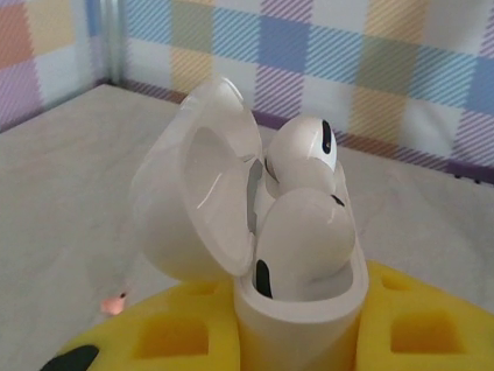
- Before I do anything, I need to know how wide the white earbud @ (x=308, y=236) is. No need to be exact.
- About 14 millimetres.
- Please determine how far apart the charging case @ (x=293, y=347) and the white earbud @ (x=308, y=236) are. No need to be exact.
- About 15 millimetres.
- what is distance of the charging case to the camera
No need to be exact.
- About 63 millimetres.
